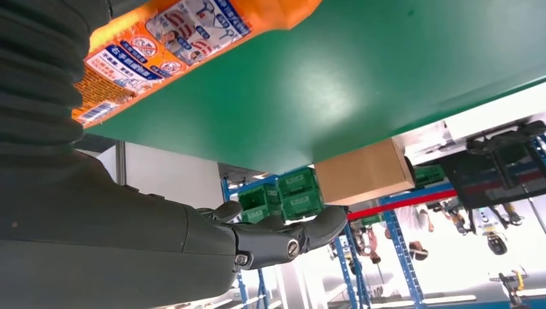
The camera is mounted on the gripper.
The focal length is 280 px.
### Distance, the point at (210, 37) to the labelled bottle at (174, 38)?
0.023 m

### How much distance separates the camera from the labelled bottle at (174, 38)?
0.173 m

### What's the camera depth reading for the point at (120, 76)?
0.185 m

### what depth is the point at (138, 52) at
0.174 m

